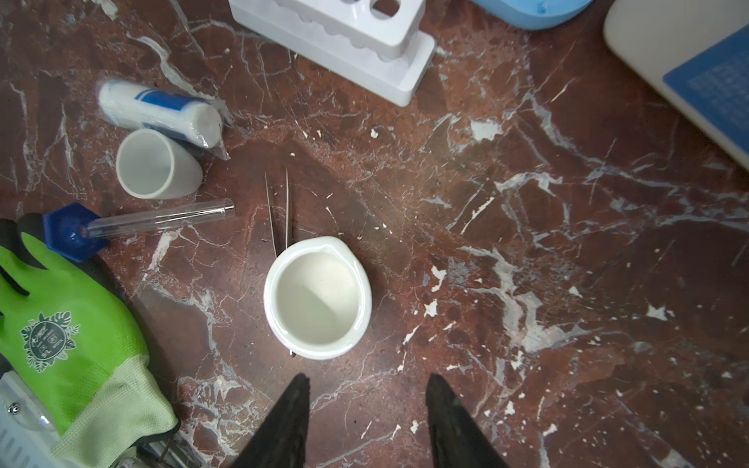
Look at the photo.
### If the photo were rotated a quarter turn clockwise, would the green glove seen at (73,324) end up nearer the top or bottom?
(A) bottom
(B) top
B

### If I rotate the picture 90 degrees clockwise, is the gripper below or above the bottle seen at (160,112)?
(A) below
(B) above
A

